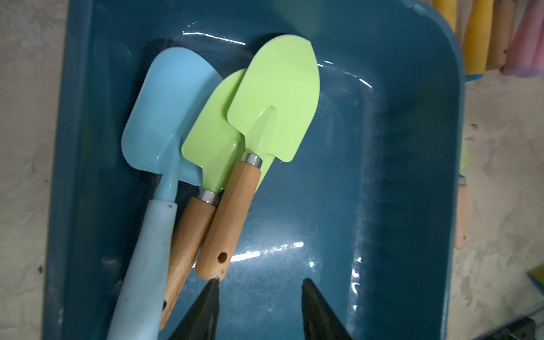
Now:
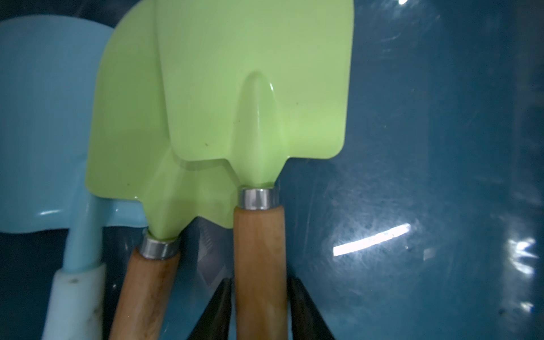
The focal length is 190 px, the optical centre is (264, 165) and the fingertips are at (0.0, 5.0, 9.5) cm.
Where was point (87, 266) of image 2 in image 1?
[173, 200]
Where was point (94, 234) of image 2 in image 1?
[177, 181]
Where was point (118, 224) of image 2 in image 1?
[182, 180]
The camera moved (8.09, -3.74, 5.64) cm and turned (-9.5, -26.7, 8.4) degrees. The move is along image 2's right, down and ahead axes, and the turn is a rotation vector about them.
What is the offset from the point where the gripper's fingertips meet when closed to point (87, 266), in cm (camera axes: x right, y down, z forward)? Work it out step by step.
Match in image 1: (173, 200)
Lens distortion: small
Without the rotation = (173, 200) rotated by (9.5, 26.7, -8.4) degrees = (271, 171)
Parallax in x = 271 - 87 = 184 px
Pixels from centre = 271 - 264 = 7 px
Depth = (focal length * move right - pixels from centre * move ahead) / parallax = (190 * 8.09 - 7 * 5.64) / 184 = (1537.1 - 39.48) / 184 = 1497.62 / 184 = 8.1 cm
Right of the camera: about -7.6 cm
Down from the camera: about 4.1 cm
Offset = (right, down, depth) - fingertips = (-7.6, 4.1, 8.1) - (0.0, 5.0, 9.5) = (-7.6, -0.9, -1.4) cm
Would closing now pinch that exact spot? no
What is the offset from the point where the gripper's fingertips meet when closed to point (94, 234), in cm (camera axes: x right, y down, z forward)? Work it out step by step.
Match in image 1: (177, 181)
Lens distortion: small
Without the rotation = (177, 181) rotated by (9.5, 26.7, -8.4) degrees = (272, 154)
Parallax in x = 272 - 94 = 178 px
Pixels from centre = 272 - 264 = 8 px
Depth = (focal length * move right - pixels from centre * move ahead) / parallax = (190 * 8.09 - 8 * 5.64) / 178 = (1537.1 - 45.12) / 178 = 1491.98 / 178 = 8.4 cm
Right of the camera = (x - centre x) * depth / focal length = (94 - 264) * 8.4 / 190 = -7.5 cm
Down from the camera = (y - centre y) * depth / focal length = (234 - 165) * 8.4 / 190 = 3.1 cm
Offset = (right, down, depth) - fingertips = (-7.5, 3.1, 8.4) - (0.0, 5.0, 9.5) = (-7.5, -1.9, -1.1) cm
Would closing now pinch that exact spot? no
